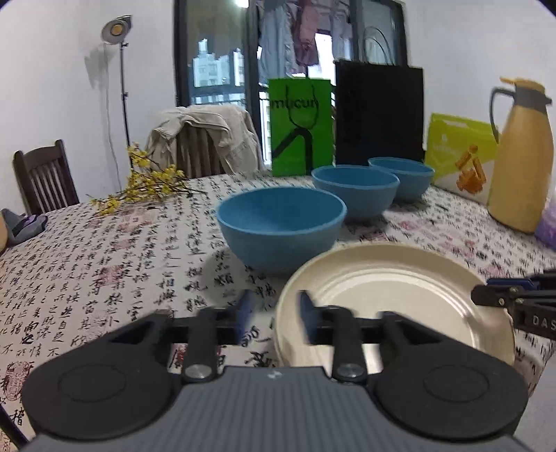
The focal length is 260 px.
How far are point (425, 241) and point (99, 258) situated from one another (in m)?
0.524

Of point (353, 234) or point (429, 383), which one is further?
point (353, 234)

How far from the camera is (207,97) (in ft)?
6.560

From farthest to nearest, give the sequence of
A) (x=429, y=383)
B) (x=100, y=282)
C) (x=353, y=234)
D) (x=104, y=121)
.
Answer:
(x=104, y=121), (x=353, y=234), (x=100, y=282), (x=429, y=383)

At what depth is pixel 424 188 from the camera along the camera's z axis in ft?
1.566

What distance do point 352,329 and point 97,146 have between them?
76.86 inches

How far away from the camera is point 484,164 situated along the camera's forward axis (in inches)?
18.63

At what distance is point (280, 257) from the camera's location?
26.2 centimetres

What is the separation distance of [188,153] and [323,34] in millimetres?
2879

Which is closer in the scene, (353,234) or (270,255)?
(270,255)

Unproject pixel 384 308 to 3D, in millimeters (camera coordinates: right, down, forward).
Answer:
(99, 70, 216)

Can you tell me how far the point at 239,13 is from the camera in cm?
167.2

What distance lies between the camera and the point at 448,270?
227 millimetres

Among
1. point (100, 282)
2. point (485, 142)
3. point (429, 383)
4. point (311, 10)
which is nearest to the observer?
point (429, 383)

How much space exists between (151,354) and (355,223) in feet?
1.338

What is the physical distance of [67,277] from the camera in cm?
30.2

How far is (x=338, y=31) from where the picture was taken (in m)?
2.475

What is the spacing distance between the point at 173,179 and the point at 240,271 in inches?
15.79

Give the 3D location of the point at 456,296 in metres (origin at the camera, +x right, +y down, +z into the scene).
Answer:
(0.185, 0.066, 0.212)

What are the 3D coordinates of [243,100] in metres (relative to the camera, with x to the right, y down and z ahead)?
(-0.285, -1.159, 2.083)

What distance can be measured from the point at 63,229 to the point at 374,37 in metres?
3.159

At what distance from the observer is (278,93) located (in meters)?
0.628
